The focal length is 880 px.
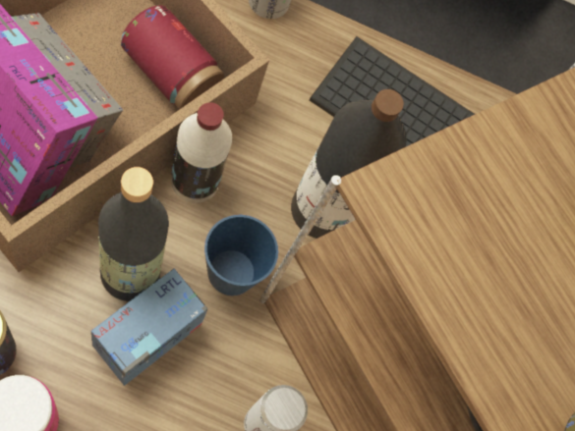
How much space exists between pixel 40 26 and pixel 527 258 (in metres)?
0.684

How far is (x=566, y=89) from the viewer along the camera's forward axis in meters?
0.856

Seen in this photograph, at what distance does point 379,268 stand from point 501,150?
213 millimetres

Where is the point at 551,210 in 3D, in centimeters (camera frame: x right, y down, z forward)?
(23.9, -0.4, 80.5)

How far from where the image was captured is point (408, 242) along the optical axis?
767 mm

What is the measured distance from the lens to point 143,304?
1.028 meters

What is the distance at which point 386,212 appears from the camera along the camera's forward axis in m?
0.773

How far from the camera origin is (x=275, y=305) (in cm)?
113.4

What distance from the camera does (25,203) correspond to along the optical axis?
3.545ft

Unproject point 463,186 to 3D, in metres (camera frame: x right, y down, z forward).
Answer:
(0.158, -0.026, 0.797)

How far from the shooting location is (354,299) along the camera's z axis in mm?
948

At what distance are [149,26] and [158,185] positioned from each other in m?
0.211

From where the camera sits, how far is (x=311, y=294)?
45.23 inches

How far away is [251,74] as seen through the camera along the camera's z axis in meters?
1.125

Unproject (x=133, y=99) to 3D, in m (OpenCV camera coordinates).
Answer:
(-0.212, -0.160, 1.207)
